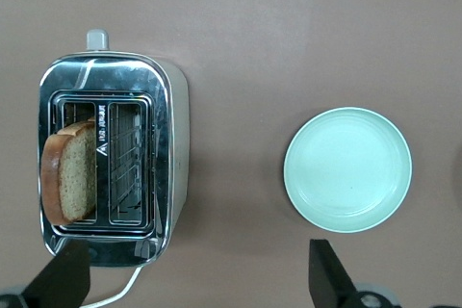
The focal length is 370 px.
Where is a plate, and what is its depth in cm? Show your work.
Position in the image: (348, 159)
Opposite edges: (284, 169), (411, 169)
Size in pixels = 411 - 284 = 127 px
Actual size ≈ 19.7 cm
Depth = focal length · actual size / size in pixels = 370 · 19.7 / 127 = 57.4 cm
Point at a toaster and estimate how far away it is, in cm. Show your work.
Position in the image: (135, 96)
Opposite edges: (111, 266), (115, 52)
Size in pixels = √((115 - 111)² + (266 - 52)²) = 214 px
Actual size ≈ 24.4 cm
Depth = focal length · actual size / size in pixels = 370 · 24.4 / 214 = 42.2 cm
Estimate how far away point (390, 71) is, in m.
0.580
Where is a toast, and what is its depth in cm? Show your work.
Position in the image: (68, 176)
Opposite edges: (68, 126), (68, 223)
Size in pixels = 223 - 126 = 97 px
Actual size ≈ 10.2 cm
Depth = focal length · actual size / size in pixels = 370 · 10.2 / 97 = 38.9 cm
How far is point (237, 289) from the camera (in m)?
0.615
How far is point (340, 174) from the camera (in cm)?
59.0
